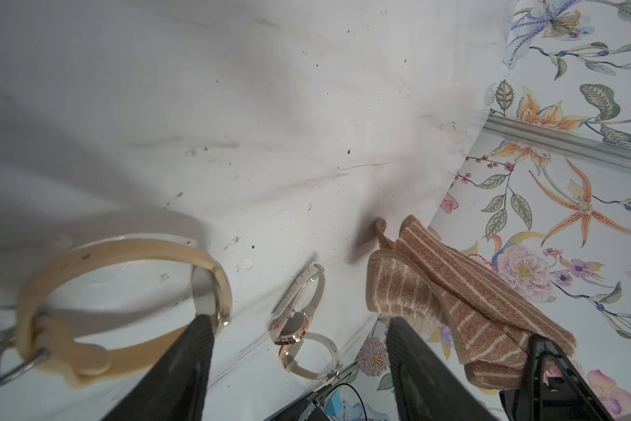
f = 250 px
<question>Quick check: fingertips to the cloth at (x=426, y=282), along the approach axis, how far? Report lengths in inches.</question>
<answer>4.5 inches along the approach axis.</answer>
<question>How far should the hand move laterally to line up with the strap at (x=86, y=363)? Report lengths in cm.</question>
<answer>Around 8.1 centimetres to the left.</answer>
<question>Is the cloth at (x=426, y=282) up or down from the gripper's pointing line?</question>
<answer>It's down in the gripper's frame.</answer>
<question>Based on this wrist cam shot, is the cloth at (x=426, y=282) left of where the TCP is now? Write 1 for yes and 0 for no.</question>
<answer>0</answer>
